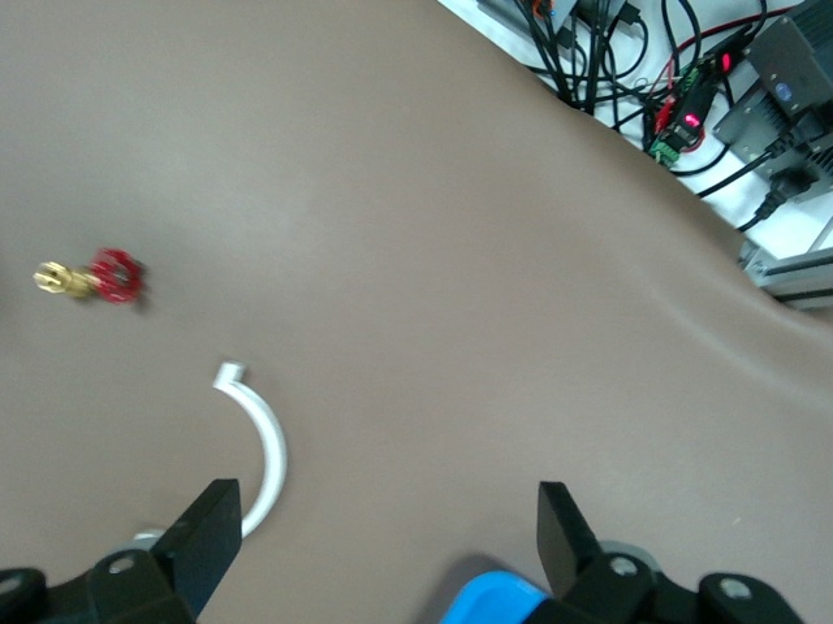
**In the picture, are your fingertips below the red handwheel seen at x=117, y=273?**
Yes.

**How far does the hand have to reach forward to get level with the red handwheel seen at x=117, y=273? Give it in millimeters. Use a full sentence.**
Looking down the gripper's axis, the fingertips are behind the red handwheel seen at x=117, y=273 by 301 mm.

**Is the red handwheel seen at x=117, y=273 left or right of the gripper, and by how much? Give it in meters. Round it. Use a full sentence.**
In the left-right direction, the red handwheel seen at x=117, y=273 is displaced from the claw by 0.27 m to the left.

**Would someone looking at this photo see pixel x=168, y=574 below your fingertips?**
Yes.

